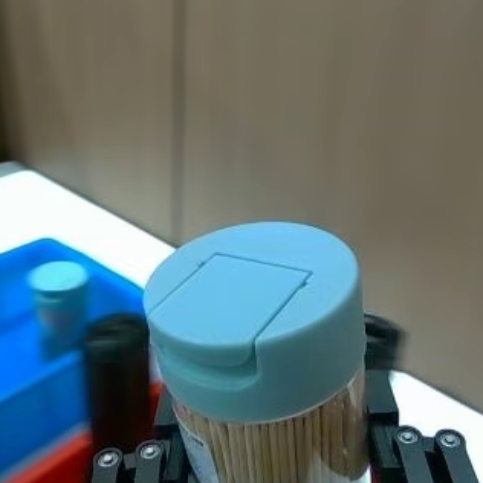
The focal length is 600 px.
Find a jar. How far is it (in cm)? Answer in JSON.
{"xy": [256, 304], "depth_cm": 11.8}
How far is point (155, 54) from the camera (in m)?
0.669
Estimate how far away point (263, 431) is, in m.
0.118
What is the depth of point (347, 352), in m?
0.120
